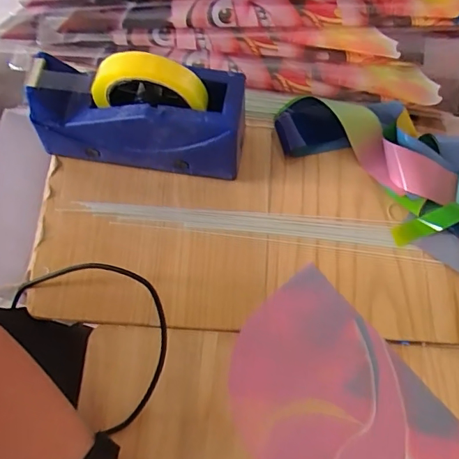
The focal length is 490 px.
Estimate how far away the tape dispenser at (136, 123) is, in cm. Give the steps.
Edge pixels: (26, 97), (243, 126)
True size ≈ 21.4 cm
Size in pixels = √((243 − 26)² + (126 − 97)²) = 219 px
Distance = focal length × true size ÷ size in pixels = 490 × 21.4 ÷ 219 = 47.9 cm
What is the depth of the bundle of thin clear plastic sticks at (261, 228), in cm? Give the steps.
Edge pixels: (69, 203), (418, 248)
True size ≈ 36.0 cm
Size in pixels = √((418 − 69)² + (248 − 203)²) = 352 px
Distance = focal length × true size ÷ size in pixels = 490 × 36.0 ÷ 352 = 50.1 cm
